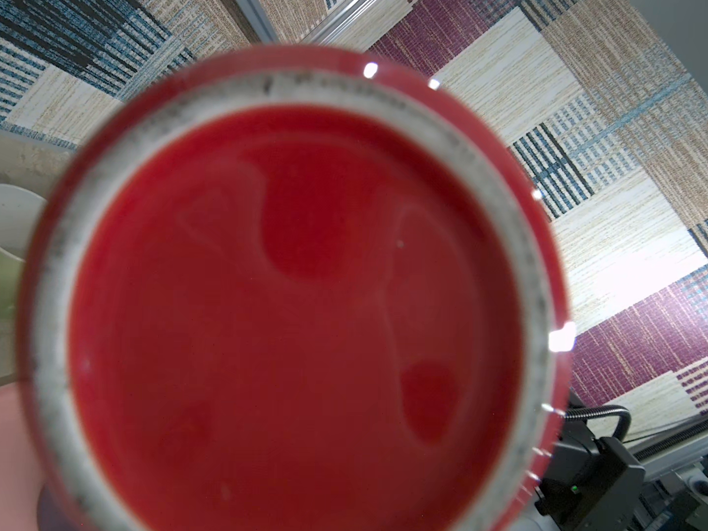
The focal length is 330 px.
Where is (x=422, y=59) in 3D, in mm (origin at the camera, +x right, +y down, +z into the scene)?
(139, -403, 708)

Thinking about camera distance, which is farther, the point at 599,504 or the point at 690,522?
the point at 690,522

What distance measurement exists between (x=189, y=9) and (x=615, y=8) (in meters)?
0.76

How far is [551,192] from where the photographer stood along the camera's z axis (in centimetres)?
69.9

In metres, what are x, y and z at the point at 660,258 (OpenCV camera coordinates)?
(0.559, -0.013, 0.691)

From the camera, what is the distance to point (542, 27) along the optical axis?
0.68 metres

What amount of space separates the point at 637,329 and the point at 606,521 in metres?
0.47

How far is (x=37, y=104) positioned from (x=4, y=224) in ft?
0.93

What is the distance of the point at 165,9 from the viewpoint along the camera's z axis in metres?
0.46

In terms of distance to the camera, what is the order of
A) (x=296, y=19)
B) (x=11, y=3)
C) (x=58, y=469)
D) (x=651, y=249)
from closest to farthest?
(x=58, y=469) < (x=11, y=3) < (x=296, y=19) < (x=651, y=249)

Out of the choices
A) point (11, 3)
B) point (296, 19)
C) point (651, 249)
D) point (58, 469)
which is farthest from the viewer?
point (651, 249)

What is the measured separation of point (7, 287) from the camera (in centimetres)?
24.7

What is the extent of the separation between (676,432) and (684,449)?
0.03 m

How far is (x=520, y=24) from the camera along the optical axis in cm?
68.4

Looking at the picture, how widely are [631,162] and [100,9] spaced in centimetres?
90.6

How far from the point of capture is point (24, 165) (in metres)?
0.40

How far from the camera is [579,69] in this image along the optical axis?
26.72 inches

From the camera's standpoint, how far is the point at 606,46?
2.205 feet

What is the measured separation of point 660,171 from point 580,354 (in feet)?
1.13

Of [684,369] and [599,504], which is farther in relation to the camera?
[684,369]

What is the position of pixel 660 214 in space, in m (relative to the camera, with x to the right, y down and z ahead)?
(0.555, -0.088, 0.684)

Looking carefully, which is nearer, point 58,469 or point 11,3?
point 58,469

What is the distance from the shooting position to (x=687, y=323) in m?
0.70
